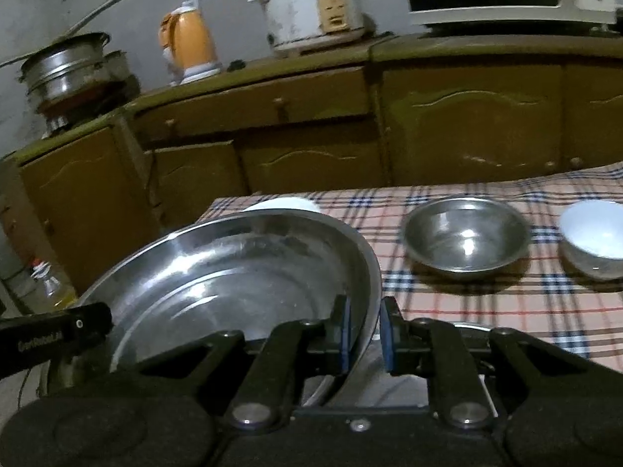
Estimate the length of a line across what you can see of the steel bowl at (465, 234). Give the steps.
Real span ~ 15.9 cm
Edge pixels: (403, 241), (530, 236)
Span in pixels = sqrt((530 - 403)**2 + (241 - 236)**2) = 127 px
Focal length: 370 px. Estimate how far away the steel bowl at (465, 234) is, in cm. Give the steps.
Depth = focal length * real span / span in pixels = 370 * 15.9 / 127 = 46.3 cm
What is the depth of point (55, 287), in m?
0.933
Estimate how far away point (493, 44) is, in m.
0.614
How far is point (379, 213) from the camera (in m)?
0.607
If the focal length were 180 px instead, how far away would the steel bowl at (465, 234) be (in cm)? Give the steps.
Depth = focal length * real span / span in pixels = 180 * 15.9 / 127 = 22.5 cm
